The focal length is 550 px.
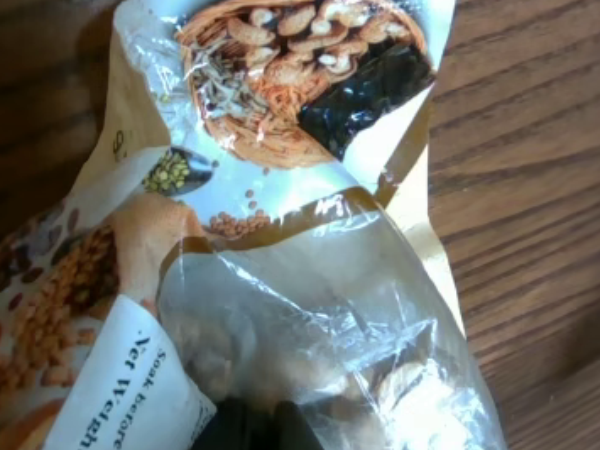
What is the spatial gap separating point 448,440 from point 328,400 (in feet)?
0.08

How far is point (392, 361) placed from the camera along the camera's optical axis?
0.292 feet

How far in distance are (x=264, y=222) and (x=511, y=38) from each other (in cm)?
6.4

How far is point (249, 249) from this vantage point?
0.08m

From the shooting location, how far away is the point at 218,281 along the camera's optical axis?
0.263 feet

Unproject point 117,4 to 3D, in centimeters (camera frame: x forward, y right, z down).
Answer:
(7.4, -2.5, -3.0)

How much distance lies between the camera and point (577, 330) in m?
0.16

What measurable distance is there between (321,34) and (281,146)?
0.057ft

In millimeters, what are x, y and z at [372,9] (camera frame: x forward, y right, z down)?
(85, 11, -33)

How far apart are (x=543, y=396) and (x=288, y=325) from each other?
0.11m

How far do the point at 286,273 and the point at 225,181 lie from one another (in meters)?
0.02

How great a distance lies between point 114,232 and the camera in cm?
7.1

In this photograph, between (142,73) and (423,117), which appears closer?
(142,73)

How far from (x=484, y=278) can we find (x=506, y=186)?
0.071ft

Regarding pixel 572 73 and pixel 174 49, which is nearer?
pixel 174 49

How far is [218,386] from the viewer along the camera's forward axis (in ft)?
0.27

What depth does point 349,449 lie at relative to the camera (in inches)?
3.42

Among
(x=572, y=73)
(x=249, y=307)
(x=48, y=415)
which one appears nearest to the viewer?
(x=48, y=415)

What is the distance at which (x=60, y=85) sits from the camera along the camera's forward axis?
74 mm

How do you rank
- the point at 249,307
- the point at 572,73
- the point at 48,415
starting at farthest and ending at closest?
1. the point at 572,73
2. the point at 249,307
3. the point at 48,415

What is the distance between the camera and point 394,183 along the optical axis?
0.10 meters

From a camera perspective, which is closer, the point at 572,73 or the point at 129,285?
the point at 129,285

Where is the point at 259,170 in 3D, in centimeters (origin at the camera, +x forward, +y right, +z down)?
(8.0, -0.6, -0.8)
